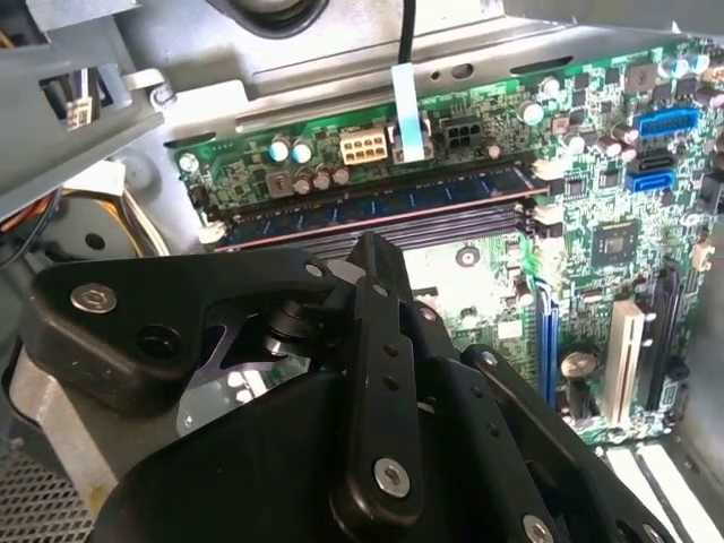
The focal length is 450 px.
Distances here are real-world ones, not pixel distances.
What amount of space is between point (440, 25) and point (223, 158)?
4.29 inches

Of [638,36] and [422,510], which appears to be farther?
[638,36]

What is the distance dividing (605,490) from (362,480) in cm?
5.2

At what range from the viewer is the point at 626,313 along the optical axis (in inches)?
8.95

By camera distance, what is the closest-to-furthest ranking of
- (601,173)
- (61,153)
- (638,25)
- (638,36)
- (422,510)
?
1. (422,510)
2. (638,25)
3. (61,153)
4. (638,36)
5. (601,173)

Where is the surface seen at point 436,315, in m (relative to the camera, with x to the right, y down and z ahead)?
(0.021, 0.012, 0.126)

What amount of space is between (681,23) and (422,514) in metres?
0.091

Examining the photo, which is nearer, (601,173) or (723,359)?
(601,173)

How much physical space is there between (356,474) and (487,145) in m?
0.159

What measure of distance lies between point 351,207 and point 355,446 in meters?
0.134

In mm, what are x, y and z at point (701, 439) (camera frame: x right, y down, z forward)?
(203, 100, 263)

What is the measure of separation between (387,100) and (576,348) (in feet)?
0.563

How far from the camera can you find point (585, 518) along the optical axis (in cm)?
7.9

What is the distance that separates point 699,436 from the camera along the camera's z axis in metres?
0.265

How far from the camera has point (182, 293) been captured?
0.081 metres

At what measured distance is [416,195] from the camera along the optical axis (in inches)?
7.29

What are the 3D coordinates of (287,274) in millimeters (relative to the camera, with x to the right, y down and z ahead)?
(-17, 1, 104)

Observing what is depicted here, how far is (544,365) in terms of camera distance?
9.82 inches

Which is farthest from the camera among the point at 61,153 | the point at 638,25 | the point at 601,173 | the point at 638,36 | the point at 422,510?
the point at 601,173

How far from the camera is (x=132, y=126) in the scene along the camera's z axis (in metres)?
0.168

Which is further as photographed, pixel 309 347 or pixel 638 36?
pixel 638 36

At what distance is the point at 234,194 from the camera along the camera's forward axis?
20.8cm

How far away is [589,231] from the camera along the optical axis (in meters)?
0.216
